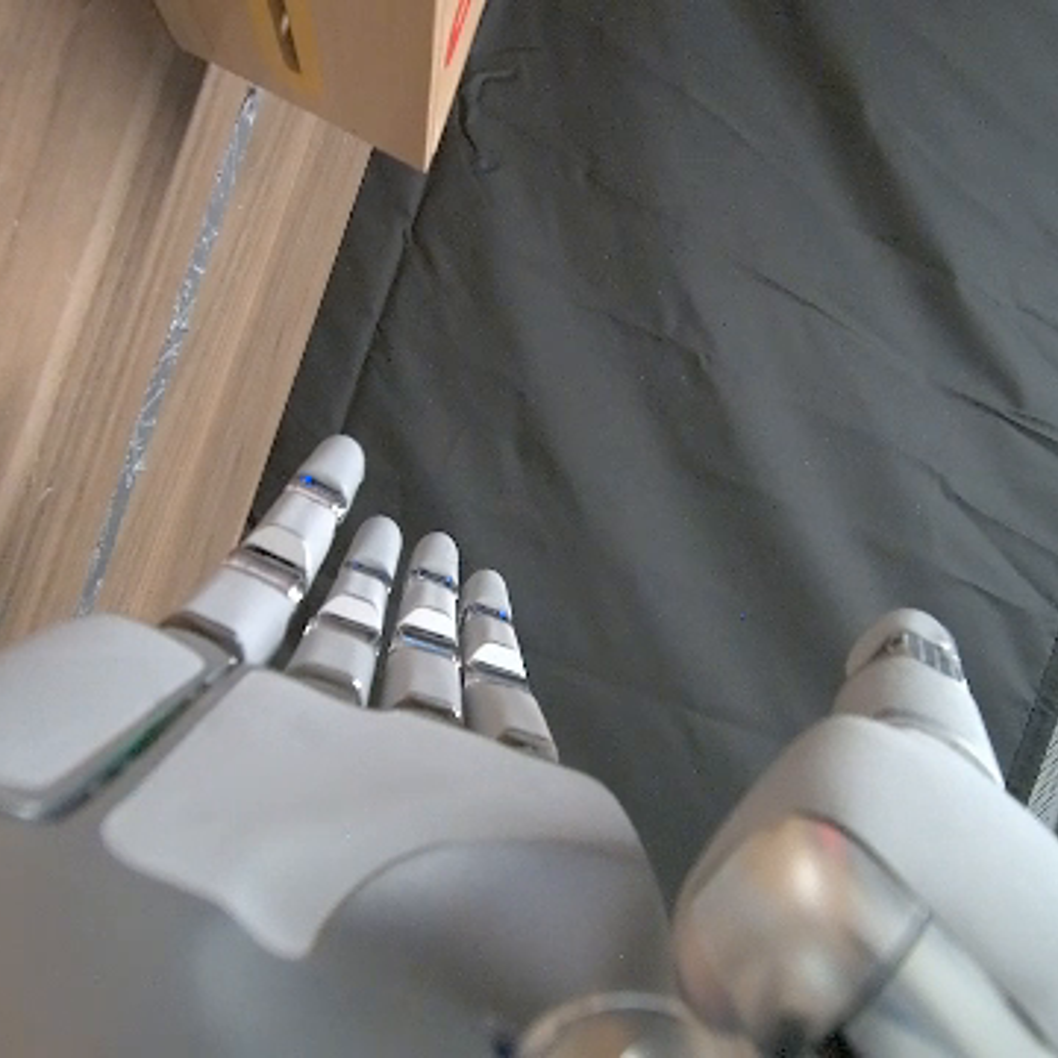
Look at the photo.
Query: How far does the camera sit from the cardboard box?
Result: Around 18.1 cm.
